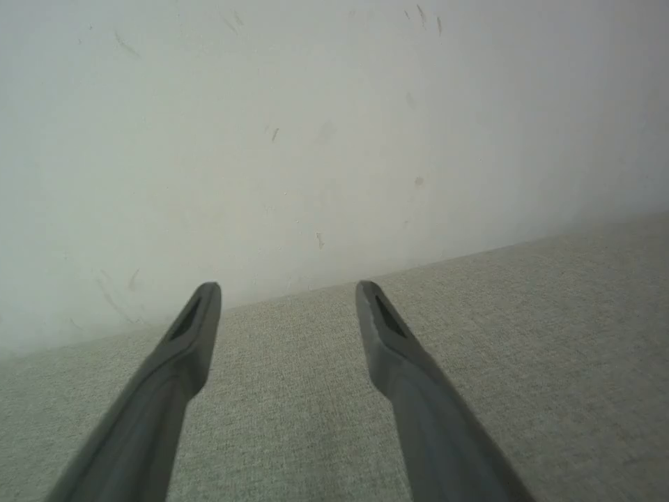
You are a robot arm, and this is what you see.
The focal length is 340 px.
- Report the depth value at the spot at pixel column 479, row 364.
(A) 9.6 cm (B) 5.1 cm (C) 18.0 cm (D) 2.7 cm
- (C)
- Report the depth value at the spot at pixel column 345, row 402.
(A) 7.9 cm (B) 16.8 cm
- (B)
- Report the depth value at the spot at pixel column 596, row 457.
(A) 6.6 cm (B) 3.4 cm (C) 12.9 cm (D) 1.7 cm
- (C)
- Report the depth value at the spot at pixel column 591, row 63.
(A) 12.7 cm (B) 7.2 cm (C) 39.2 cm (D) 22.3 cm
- (C)
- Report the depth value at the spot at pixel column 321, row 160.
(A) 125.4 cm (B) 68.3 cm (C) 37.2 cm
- (C)
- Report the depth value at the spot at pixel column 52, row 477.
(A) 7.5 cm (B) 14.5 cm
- (B)
